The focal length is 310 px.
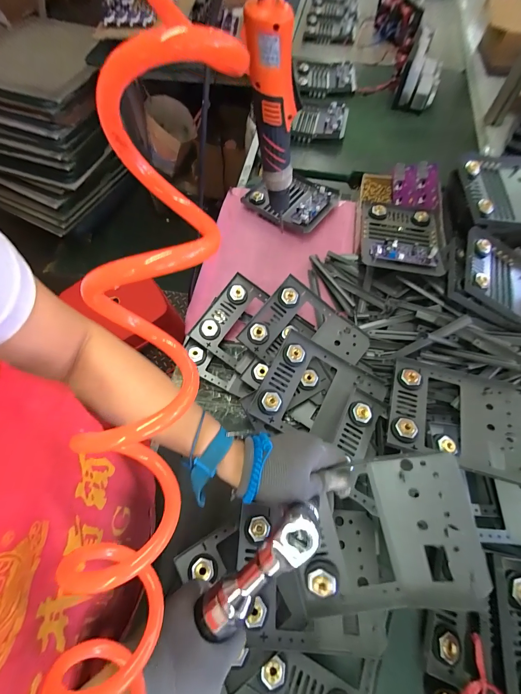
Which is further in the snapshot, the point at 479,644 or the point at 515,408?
the point at 515,408

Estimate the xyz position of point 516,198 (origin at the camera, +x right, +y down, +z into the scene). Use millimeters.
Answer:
(489, -285, 594)

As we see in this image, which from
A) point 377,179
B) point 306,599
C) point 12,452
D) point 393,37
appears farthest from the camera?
point 393,37

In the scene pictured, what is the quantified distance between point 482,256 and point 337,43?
103.4 centimetres

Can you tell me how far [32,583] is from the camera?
0.201 meters

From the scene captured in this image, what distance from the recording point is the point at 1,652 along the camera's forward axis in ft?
0.593

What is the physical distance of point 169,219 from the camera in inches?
68.70

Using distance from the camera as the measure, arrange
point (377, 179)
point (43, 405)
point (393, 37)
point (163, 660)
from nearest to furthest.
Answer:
point (43, 405), point (163, 660), point (377, 179), point (393, 37)

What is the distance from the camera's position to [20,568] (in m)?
0.192

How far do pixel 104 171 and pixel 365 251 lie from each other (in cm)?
152.7

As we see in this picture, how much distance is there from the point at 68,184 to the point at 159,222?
0.464 meters

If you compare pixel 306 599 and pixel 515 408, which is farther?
pixel 515 408

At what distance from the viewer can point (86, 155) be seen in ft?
4.503

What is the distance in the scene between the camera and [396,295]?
0.591 meters

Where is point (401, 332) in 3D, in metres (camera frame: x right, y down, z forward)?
(0.251, -0.025, 0.553)

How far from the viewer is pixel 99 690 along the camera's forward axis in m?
0.153

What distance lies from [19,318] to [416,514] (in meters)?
0.402

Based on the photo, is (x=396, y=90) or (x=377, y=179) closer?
(x=377, y=179)

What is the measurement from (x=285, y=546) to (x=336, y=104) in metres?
1.041

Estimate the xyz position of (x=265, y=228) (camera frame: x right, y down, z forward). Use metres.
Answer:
(0.012, -0.280, 0.730)

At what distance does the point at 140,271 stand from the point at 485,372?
22.02 inches

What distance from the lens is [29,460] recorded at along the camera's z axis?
20.6 cm

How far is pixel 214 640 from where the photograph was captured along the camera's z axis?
0.901 ft
